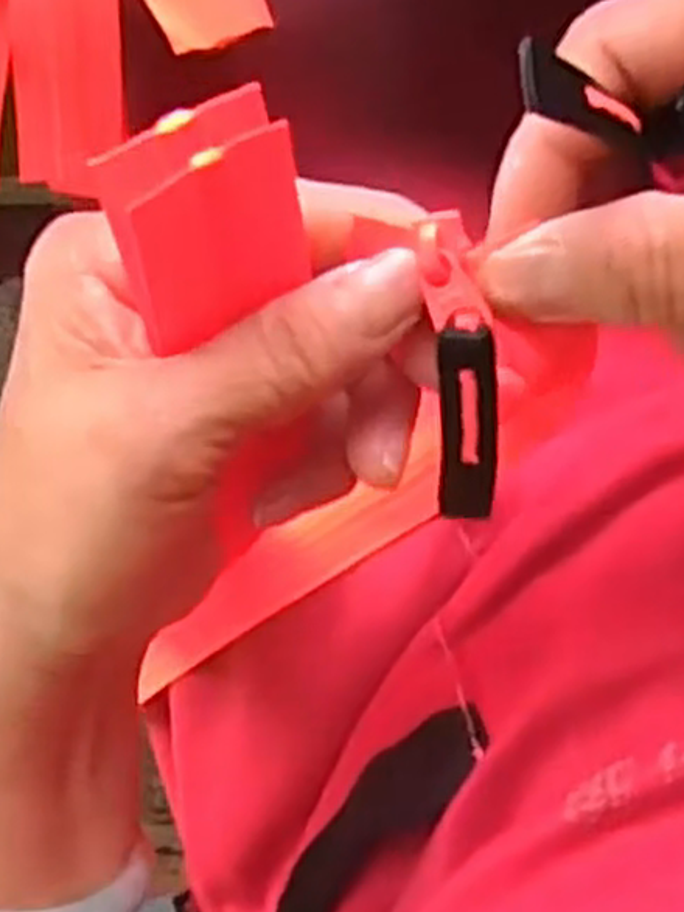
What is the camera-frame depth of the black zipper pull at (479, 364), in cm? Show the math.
Opposite edges: (466, 327), (467, 520)
Real size parallel to the image plane ≈ 3.8 cm
Size in pixels = √((467 - 466)² + (520 - 327)²) = 193 px
Focal length ≈ 1130 px
Depth = focal length · real size / size in pixels = 1130 · 3.8 / 193 = 22.2 cm
